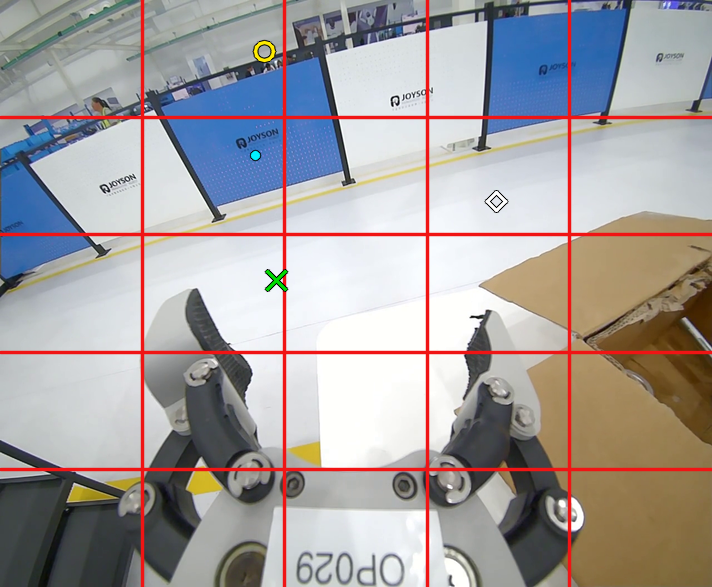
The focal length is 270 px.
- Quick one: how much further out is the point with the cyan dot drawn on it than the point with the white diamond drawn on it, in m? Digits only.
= 0.6
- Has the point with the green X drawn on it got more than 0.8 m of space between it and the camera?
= yes
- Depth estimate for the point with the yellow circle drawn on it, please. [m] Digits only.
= 5.6
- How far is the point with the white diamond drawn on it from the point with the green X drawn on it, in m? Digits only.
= 1.7
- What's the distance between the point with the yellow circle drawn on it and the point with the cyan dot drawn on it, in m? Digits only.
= 5.2
